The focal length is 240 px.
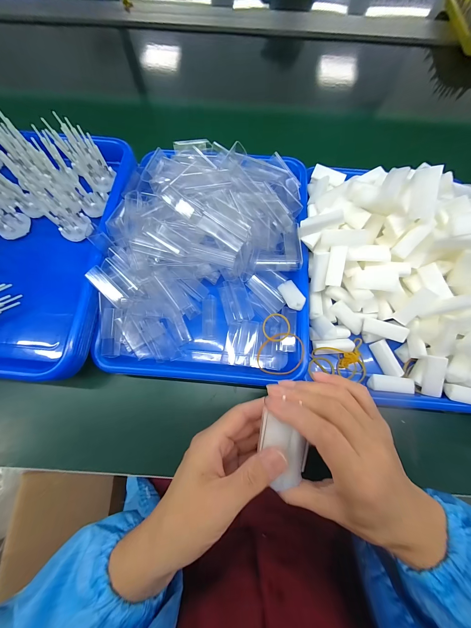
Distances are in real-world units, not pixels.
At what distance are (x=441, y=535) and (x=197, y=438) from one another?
7.94 inches

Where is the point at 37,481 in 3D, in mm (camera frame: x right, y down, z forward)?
(-366, 311, 441)

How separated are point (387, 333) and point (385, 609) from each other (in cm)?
24.8

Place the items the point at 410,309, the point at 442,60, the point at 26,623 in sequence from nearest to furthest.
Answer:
1. the point at 26,623
2. the point at 410,309
3. the point at 442,60

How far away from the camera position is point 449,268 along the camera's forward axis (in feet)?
0.880

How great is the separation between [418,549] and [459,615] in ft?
0.148

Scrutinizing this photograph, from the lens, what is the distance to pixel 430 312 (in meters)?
0.259

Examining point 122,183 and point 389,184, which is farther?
point 122,183

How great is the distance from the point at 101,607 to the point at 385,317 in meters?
0.362

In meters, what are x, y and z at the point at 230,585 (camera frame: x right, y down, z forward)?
(-0.004, 0.221, 0.194)

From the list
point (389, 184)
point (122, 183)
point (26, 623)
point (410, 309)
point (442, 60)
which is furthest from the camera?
point (442, 60)

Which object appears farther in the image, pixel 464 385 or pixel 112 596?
pixel 464 385

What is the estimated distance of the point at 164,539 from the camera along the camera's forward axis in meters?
0.171

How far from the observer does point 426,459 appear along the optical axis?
27.1cm

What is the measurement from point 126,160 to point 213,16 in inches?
57.06

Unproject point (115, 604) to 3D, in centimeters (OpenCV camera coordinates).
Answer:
(-8.5, 20.6, 16.8)

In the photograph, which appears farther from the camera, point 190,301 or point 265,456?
point 190,301

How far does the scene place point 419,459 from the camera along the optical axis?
272mm

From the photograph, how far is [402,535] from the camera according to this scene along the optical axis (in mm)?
172

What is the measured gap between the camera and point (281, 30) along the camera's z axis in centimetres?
106.6

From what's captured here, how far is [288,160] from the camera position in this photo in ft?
1.152

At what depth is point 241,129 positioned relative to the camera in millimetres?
2053

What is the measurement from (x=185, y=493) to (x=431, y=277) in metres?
0.322
